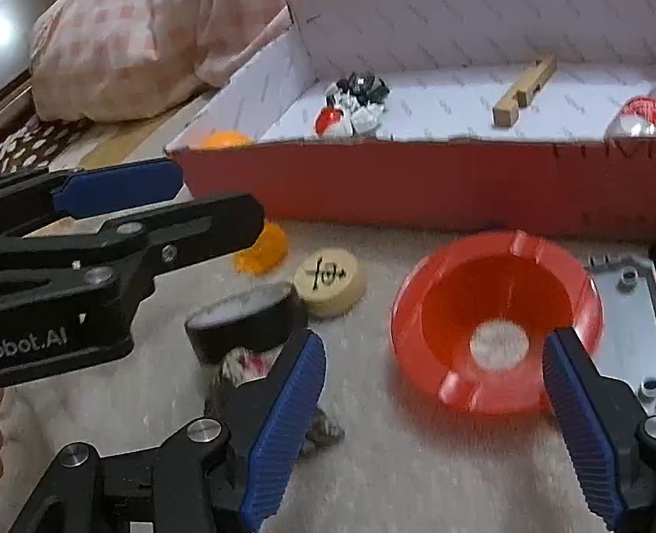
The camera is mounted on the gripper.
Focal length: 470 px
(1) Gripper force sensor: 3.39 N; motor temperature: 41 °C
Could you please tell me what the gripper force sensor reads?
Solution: The gripper force sensor reads 3.39 N.
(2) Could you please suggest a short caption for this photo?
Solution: Robot gripper near assorted small objects
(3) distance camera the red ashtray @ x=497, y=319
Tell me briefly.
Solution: It's roughly 167 millimetres from the lens.
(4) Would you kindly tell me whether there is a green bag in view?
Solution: No, there is no green bag in view.
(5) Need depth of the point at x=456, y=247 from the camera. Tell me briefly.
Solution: Roughly 166 millimetres from the viewpoint.
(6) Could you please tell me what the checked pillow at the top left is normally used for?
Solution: A pillow is normally used for resting one's head or for added comfort.
